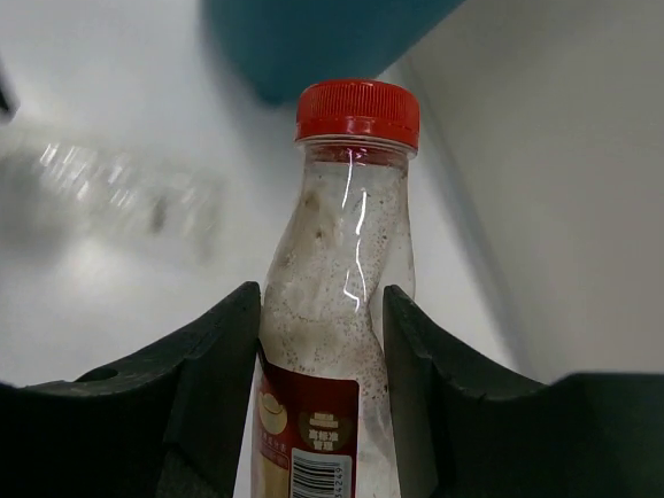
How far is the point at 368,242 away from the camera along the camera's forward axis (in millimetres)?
131

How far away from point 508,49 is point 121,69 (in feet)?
1.266

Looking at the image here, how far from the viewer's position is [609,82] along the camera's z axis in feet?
1.254

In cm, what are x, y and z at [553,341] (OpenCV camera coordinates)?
(25.7, 10.7, 51.9)

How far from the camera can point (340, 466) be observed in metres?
0.119

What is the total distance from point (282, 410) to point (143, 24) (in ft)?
1.540

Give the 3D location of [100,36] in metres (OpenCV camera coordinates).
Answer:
(-0.226, -0.208, 0.434)

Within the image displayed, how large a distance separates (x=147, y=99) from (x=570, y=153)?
16.46 inches

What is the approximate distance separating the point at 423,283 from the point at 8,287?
0.407 m

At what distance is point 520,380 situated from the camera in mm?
75

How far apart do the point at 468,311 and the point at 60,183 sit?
18.07 inches

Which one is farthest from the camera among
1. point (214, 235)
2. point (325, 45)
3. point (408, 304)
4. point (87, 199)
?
point (214, 235)

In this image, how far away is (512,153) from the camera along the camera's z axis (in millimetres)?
481

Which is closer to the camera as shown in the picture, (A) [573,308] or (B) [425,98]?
(A) [573,308]

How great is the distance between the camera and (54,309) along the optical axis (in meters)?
0.365

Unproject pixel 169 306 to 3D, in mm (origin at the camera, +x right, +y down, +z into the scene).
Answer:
(-145, 52, 405)

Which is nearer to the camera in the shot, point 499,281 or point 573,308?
point 573,308

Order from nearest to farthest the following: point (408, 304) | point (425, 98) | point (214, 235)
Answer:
point (408, 304), point (214, 235), point (425, 98)

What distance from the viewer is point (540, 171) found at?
0.463m

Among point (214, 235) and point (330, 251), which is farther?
point (214, 235)

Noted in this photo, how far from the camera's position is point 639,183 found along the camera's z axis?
0.390 m

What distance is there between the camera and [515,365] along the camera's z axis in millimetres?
570

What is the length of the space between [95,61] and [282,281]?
1.338 ft
